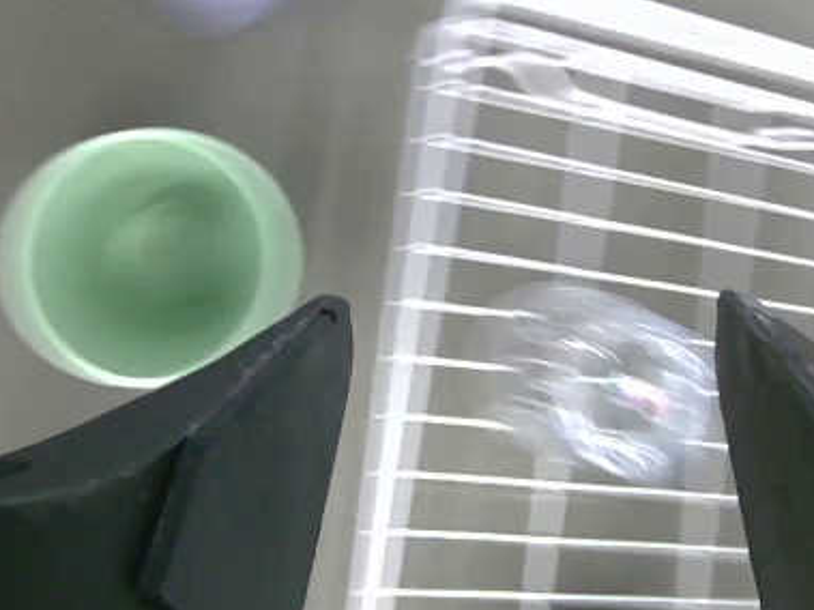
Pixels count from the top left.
Prompt: Was the camera aimed too far right to have the green cup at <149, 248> centred?
Response: Yes

Prompt: If you had to point to where the green cup isn't, would you point right or left of centre?
Response: Right

Prompt: If the dish rack at <645, 151> had to be moved to sit on the centre marker, should it go right or left?
Response: Left

